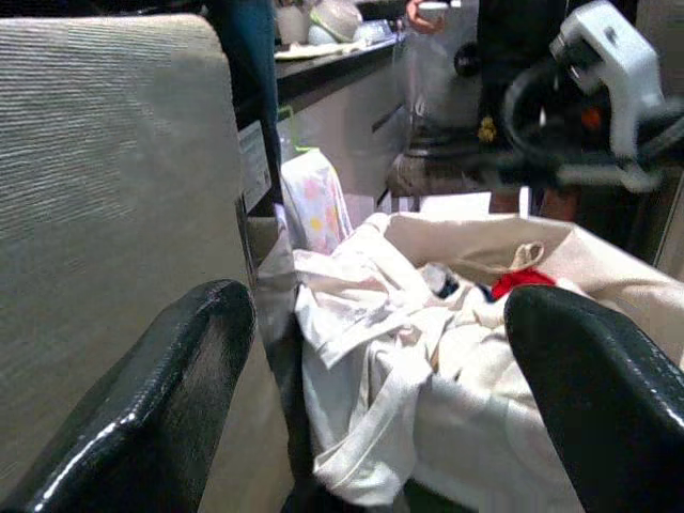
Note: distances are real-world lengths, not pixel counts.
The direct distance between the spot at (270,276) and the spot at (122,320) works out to 0.185 m.
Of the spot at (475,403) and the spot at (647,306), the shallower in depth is the spot at (475,403).
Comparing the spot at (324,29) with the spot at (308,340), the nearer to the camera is the spot at (308,340).
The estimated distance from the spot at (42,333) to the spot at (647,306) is 0.547 m.
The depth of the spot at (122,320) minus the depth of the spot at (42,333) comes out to 0.033 m.
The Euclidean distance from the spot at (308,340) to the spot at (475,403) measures 0.151 m.
